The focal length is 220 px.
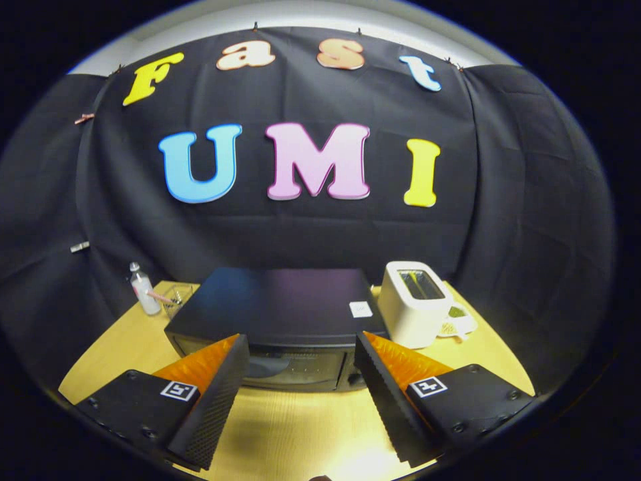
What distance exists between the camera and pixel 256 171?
2.236 ft

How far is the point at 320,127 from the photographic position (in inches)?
25.95

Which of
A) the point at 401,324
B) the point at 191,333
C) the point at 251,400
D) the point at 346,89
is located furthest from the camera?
the point at 346,89

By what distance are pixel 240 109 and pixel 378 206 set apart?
2.092 ft

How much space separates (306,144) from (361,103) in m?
0.291

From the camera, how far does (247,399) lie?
278mm

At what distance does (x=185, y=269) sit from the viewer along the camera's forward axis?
74.6 centimetres

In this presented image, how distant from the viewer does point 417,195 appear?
778 millimetres

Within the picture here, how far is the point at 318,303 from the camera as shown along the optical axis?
32.2 centimetres

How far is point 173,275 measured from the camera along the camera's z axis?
2.441 ft

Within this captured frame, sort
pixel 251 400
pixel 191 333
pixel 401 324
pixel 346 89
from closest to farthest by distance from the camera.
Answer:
pixel 191 333 < pixel 251 400 < pixel 401 324 < pixel 346 89

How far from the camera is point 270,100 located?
60.4 cm

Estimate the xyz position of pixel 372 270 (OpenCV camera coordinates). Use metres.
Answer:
(0.206, 0.136, 0.842)

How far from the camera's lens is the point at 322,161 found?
2.283 feet

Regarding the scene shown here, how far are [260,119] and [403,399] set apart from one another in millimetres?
823

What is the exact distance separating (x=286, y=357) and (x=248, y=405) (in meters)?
0.179

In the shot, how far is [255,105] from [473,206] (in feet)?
3.374

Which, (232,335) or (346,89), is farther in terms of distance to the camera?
(346,89)

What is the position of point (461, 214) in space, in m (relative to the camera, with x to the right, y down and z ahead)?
(0.641, -0.138, 0.835)

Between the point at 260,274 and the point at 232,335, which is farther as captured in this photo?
the point at 260,274

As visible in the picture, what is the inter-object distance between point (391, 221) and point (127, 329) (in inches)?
38.81

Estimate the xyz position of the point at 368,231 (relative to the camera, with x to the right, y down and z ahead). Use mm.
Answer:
(178, -39, 791)
